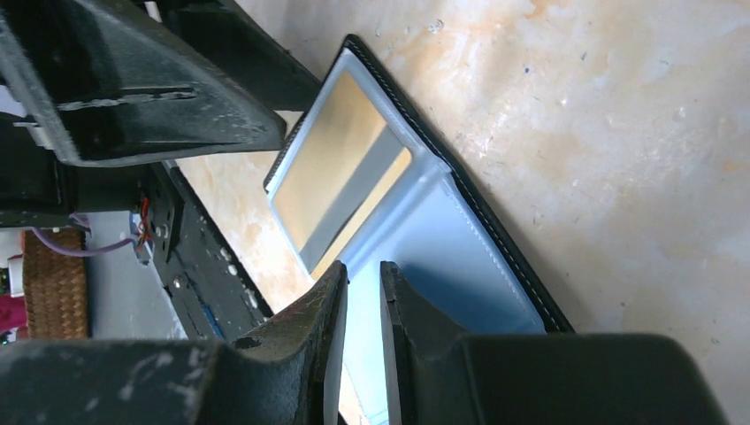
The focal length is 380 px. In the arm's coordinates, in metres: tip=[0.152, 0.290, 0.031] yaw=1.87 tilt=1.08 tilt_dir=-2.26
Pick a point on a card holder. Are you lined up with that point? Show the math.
Card holder: at (376, 199)
Spot straight below the gripper: (399, 262)
Offset right in the picture ≈ -0.003 m
Offset up in the picture ≈ 0.026 m
Picture right, in the arm's axes = (cos(yaw), sin(yaw)) = (cos(1.87), sin(1.87)) = (-0.295, 0.956)
Picture up, in the arm's axes = (-sin(yaw), cos(yaw)) = (-0.956, -0.295)
Move = offset right · picture right + offset up · picture up = -0.003 · (-0.295, 0.956) + 0.026 · (-0.956, -0.295) = (-0.024, -0.011) m
Goal = tip + move = (0.152, 0.290) + (-0.024, -0.011) = (0.128, 0.279) m
Length of the move = √((-0.024)² + (-0.011)²) = 0.026 m
Lined up (within 0.02 m)? 0.026 ≥ 0.02, so no
